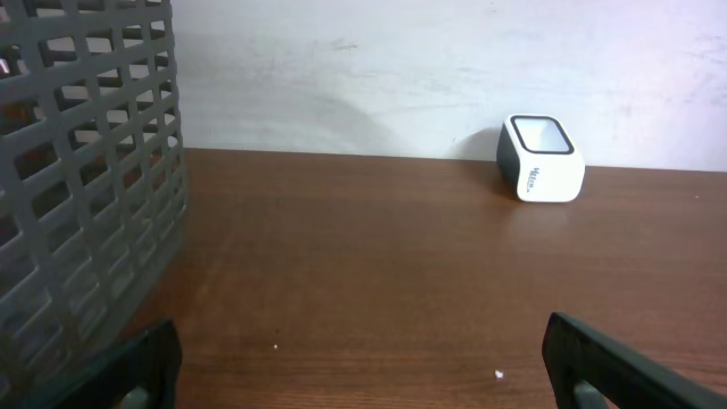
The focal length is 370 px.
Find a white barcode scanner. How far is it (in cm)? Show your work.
Location: (541, 164)
Edges: (496, 158), (582, 158)
Apparent span = 582 - 496 = 86 px
Actual span: about 11.6 cm
Distance from the camera = focal length * actual span / apparent span = 370 * 11.6 / 86 = 49.9 cm
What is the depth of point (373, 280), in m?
0.361
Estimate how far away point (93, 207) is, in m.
0.232
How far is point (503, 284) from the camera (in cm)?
36.3
